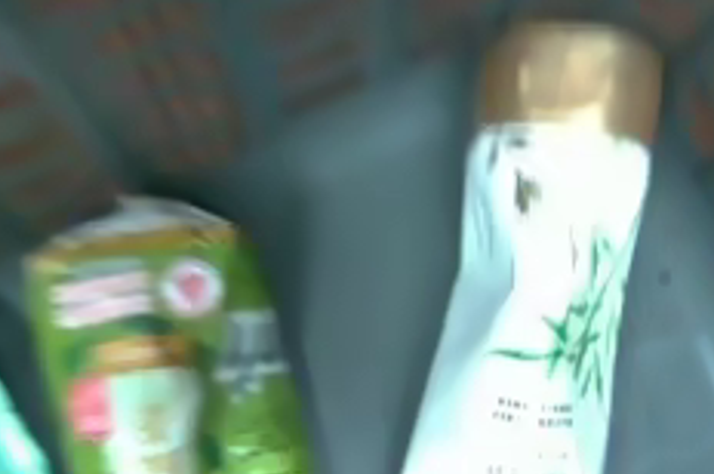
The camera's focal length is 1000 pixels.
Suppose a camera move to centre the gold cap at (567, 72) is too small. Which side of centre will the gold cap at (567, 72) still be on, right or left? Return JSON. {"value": "right"}
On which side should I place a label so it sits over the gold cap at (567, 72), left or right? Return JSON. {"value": "right"}
